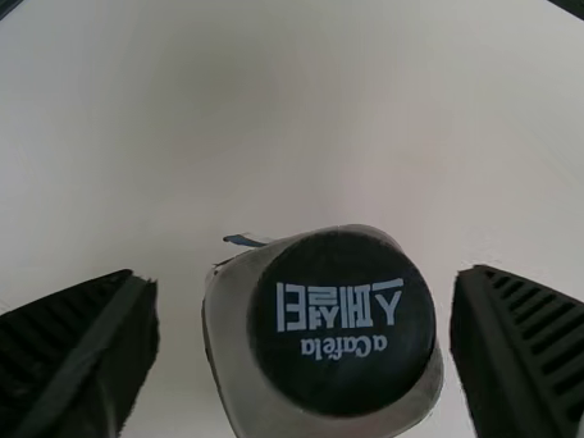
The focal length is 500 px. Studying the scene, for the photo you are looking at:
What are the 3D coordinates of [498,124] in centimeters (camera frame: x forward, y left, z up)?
(29.4, -12.5, 5.7)

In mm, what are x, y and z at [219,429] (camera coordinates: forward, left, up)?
(242, 35, -102)

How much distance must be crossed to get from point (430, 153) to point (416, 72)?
0.053 meters

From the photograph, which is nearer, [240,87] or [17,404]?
[17,404]

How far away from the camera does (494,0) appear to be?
1.048 feet

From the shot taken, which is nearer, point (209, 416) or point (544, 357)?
point (544, 357)

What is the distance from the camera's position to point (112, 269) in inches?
10.37

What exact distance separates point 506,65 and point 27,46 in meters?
0.283

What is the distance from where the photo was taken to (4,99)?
289mm

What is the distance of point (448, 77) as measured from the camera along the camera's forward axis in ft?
0.991

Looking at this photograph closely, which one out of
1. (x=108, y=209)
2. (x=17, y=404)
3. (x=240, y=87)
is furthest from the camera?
(x=240, y=87)

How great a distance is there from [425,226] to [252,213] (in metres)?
0.096

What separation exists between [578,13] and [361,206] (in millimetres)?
204

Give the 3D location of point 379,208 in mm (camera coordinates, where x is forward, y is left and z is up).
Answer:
(277, -49, 6)

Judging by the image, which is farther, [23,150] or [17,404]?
[23,150]

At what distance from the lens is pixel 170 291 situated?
0.261 meters

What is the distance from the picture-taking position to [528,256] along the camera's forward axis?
27.1 cm

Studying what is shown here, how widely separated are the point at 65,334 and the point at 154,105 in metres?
0.214

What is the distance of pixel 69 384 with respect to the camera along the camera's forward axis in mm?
84

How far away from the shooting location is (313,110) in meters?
0.293

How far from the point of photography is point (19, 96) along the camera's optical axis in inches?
11.40

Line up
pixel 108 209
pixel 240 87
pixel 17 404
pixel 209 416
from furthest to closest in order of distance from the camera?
1. pixel 240 87
2. pixel 108 209
3. pixel 209 416
4. pixel 17 404

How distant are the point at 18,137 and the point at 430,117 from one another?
0.755 feet
